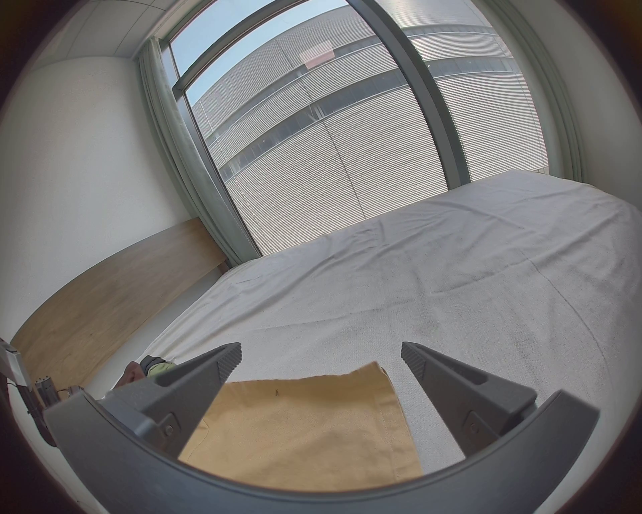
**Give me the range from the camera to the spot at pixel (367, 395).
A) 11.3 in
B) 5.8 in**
B

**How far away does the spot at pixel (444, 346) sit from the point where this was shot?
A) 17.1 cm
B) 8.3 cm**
A

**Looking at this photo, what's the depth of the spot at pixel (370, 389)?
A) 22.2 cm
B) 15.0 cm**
B

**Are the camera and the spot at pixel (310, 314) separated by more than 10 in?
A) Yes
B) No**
A

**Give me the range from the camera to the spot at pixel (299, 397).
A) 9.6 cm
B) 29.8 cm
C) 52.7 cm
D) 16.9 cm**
D

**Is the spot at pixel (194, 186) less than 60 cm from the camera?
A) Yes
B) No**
B

